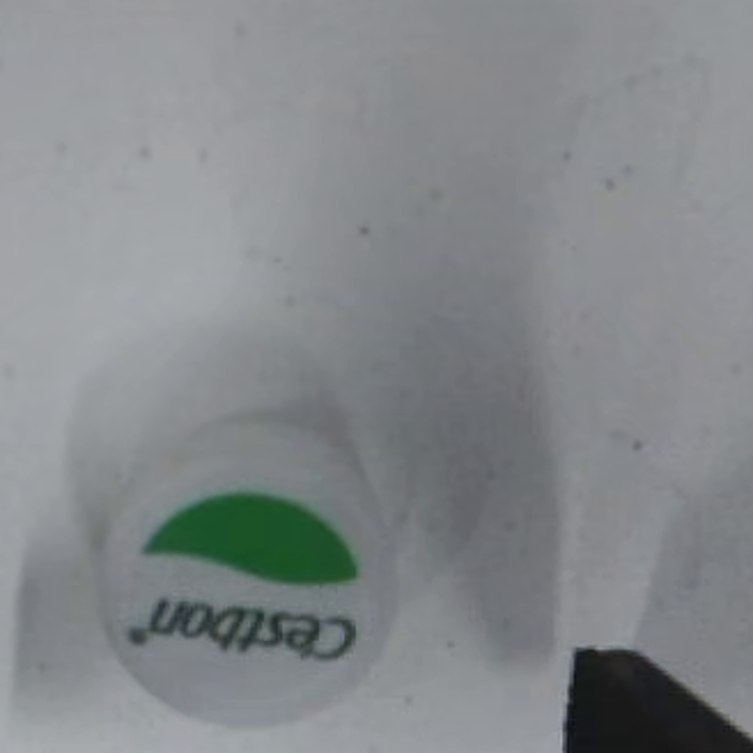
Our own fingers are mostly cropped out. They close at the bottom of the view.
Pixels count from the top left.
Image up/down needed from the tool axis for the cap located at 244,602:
up
